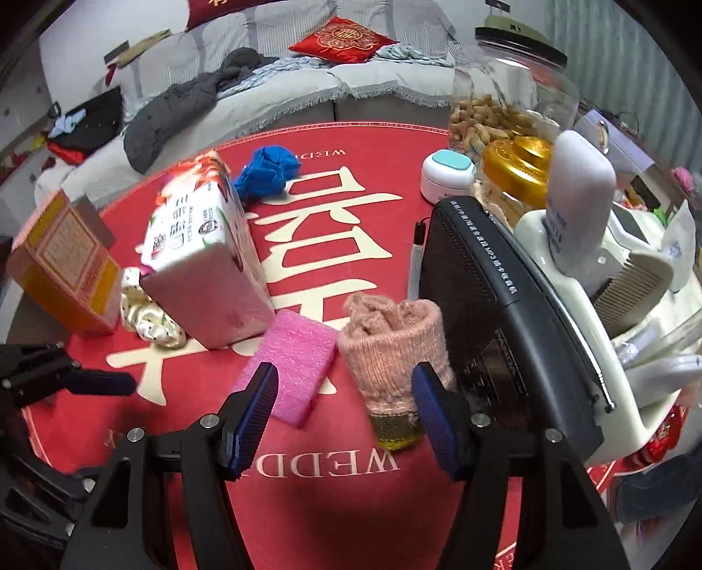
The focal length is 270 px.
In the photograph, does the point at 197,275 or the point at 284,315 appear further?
the point at 284,315

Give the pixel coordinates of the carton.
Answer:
[66, 267]

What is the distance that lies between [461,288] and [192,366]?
0.657 feet

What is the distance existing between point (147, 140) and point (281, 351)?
1217mm

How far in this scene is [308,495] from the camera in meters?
0.13

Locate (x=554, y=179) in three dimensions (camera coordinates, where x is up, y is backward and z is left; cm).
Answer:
(5.3, -8.3, -9.3)

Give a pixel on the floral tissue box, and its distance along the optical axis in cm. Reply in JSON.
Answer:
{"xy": [202, 254], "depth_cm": 12.5}

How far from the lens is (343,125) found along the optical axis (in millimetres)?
430

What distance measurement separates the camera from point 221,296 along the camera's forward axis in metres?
0.15

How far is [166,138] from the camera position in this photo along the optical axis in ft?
2.58

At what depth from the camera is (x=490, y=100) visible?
24.2 centimetres

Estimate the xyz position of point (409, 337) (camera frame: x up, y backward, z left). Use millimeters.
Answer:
(-17, -120, -30)

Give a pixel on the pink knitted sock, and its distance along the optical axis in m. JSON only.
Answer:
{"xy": [395, 346], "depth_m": 0.120}

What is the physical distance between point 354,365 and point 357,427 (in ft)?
0.19

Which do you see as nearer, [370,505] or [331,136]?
[370,505]

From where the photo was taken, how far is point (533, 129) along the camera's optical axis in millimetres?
201

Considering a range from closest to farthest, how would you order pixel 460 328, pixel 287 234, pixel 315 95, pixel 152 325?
pixel 460 328 → pixel 152 325 → pixel 287 234 → pixel 315 95

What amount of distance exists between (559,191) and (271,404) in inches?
6.03

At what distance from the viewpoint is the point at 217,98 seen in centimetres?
76.3

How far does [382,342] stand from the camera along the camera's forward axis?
121mm
